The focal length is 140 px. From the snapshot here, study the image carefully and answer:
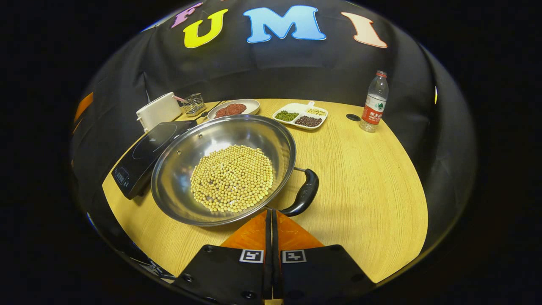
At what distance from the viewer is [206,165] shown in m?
0.276

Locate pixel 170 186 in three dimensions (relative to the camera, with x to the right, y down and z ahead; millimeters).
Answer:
(-200, 68, 207)

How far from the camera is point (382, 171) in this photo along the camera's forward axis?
235 mm

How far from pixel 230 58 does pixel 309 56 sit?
1.258 ft

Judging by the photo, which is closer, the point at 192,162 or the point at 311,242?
the point at 311,242

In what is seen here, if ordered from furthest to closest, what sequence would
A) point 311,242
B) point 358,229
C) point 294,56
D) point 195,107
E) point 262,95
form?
1. point 262,95
2. point 195,107
3. point 294,56
4. point 358,229
5. point 311,242

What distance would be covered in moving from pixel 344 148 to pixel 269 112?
1.038 feet

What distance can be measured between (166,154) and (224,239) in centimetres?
23.3

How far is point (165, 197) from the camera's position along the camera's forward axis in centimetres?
17.2

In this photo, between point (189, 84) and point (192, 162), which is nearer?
point (192, 162)

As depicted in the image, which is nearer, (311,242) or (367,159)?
(311,242)

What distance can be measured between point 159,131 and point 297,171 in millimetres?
499

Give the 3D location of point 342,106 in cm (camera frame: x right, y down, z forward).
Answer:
(30.8, -24.5, 50.4)

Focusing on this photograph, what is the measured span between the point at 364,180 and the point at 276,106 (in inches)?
17.87

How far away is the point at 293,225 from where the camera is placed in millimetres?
106

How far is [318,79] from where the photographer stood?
1.614ft

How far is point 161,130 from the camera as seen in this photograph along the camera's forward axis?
0.362 metres

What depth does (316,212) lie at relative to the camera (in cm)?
19.5

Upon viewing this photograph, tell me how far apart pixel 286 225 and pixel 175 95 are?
3.386 ft

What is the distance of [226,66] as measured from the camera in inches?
20.54

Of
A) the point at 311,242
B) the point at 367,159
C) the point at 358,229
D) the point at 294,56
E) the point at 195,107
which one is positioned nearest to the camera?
the point at 311,242

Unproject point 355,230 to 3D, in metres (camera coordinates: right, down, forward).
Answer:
(0.134, 0.136, 0.155)

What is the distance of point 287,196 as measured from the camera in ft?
0.737
